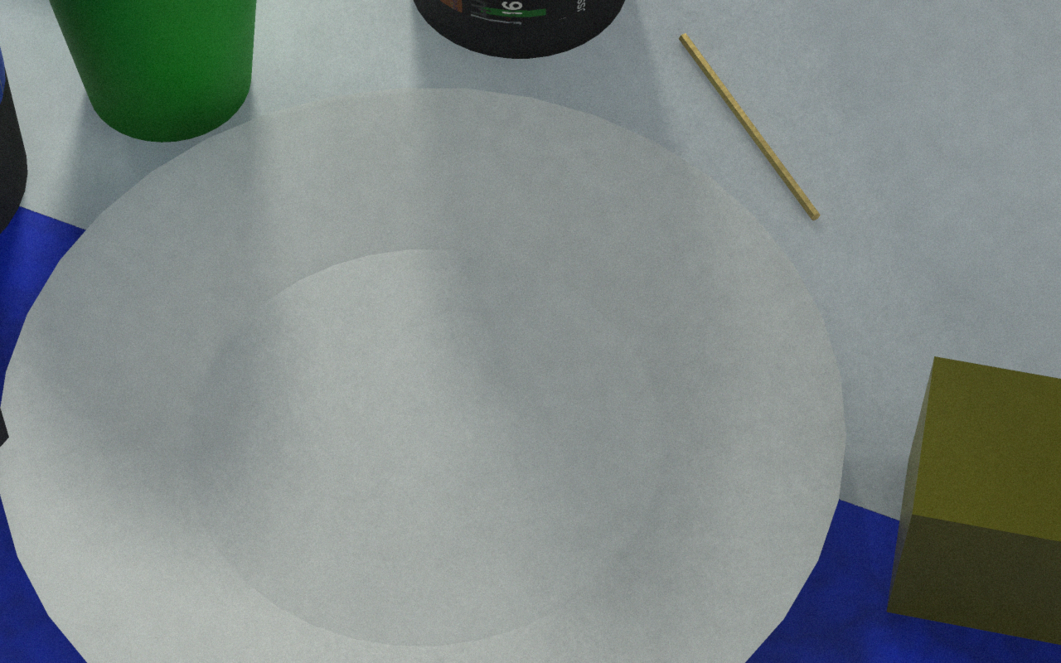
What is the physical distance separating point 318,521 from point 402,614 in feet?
0.116

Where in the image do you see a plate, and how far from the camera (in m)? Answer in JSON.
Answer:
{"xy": [422, 400], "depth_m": 0.651}

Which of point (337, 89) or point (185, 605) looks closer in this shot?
point (185, 605)

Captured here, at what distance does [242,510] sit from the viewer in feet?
2.069

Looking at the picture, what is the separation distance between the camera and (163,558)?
616mm

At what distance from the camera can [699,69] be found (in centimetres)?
72.8

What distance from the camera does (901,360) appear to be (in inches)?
26.21

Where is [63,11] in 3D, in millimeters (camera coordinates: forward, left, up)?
(667, 128, 88)

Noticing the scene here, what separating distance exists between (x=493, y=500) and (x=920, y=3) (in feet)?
0.734

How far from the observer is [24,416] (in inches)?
24.80

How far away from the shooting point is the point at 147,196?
673 millimetres

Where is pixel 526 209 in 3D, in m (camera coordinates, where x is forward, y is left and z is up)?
(0.683, 0.001, 0.034)

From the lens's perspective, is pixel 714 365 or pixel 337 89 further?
pixel 337 89

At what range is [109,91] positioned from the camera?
2.269 ft

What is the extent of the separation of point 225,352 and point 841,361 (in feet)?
0.551

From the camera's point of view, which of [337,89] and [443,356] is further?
[337,89]

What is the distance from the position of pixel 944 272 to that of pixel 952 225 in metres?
0.017

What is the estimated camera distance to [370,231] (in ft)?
2.237
